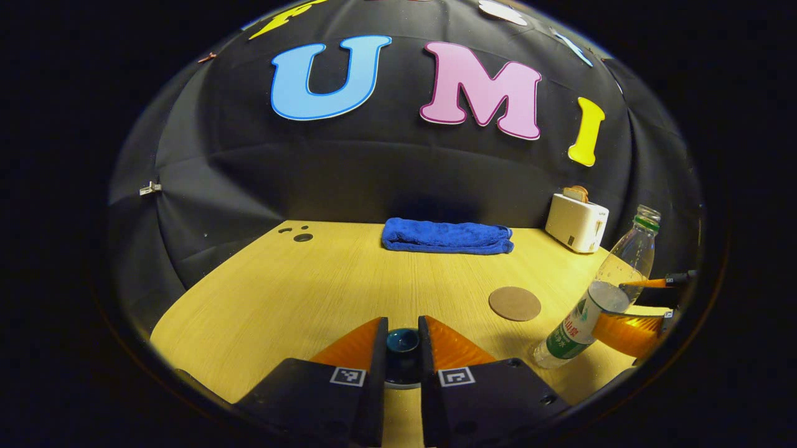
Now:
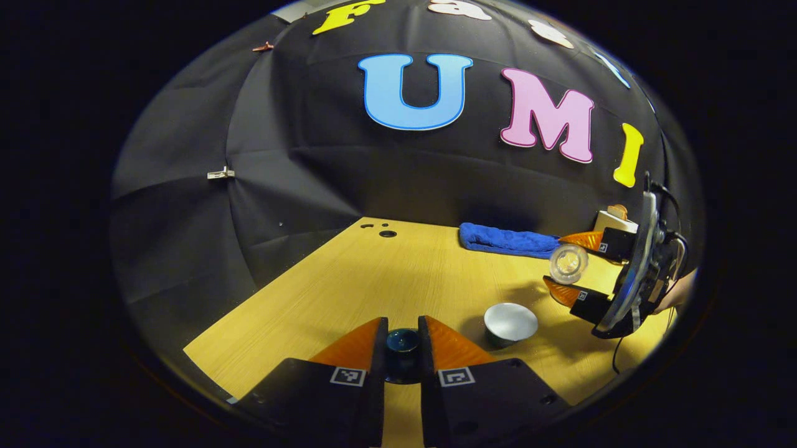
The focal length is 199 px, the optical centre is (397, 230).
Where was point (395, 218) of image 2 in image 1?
[318, 218]
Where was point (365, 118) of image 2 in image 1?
[272, 113]
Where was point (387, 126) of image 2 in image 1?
[291, 119]
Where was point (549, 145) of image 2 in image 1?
[483, 121]
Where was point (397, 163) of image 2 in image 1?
[306, 158]
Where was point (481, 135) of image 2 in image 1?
[399, 117]
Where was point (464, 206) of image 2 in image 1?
[391, 199]
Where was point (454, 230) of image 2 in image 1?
[380, 227]
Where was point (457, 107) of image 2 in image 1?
[368, 88]
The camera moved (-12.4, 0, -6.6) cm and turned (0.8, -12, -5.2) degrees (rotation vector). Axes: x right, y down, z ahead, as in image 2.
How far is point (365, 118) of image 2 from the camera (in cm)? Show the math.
Match in image 1: (272, 113)
Lens distortion: too large to triangulate
Depth by eye: about 50.9 cm
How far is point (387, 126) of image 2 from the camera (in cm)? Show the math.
Match in image 1: (291, 119)
Lens distortion: too large to triangulate
Depth by eye: about 50.6 cm
